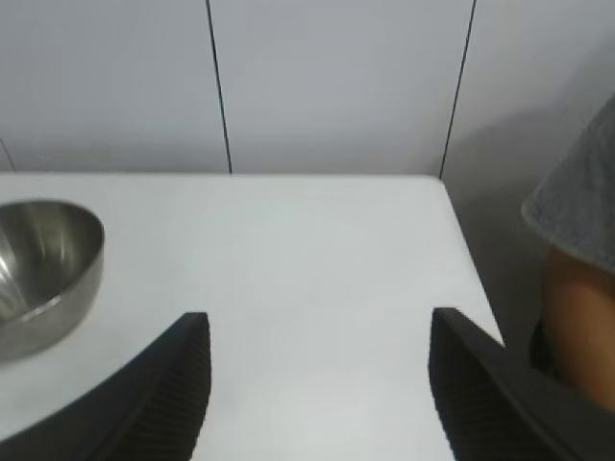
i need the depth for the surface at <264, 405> About 17 inches
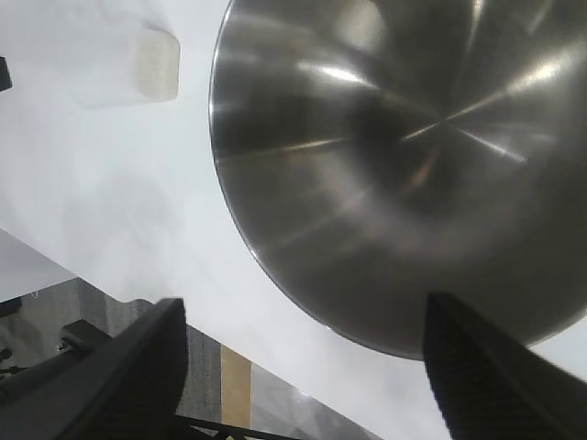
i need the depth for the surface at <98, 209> About 18 inches
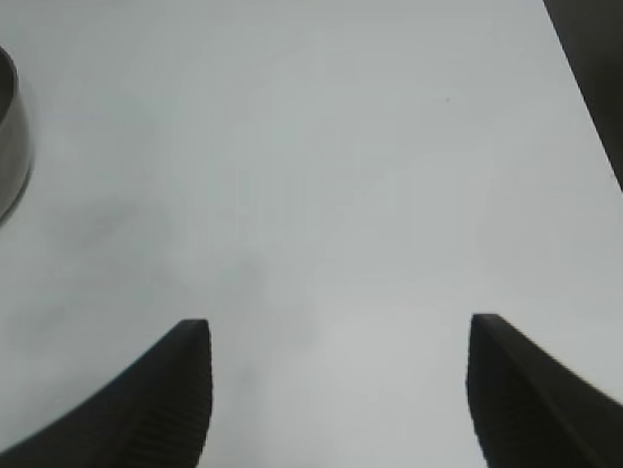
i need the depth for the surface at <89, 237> About 17 inches
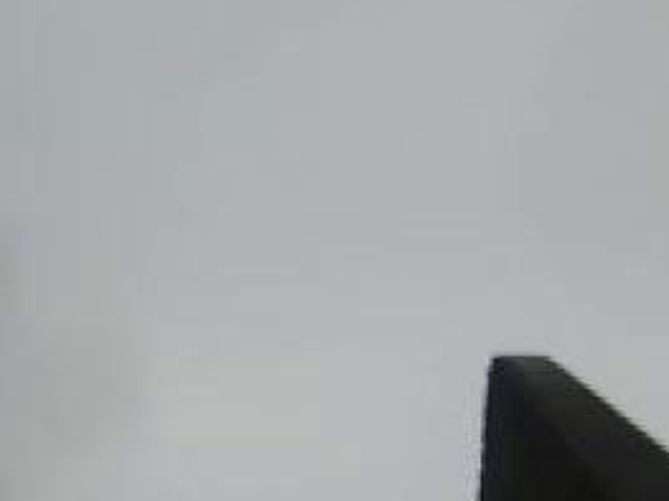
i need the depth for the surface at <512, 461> About 5 inches
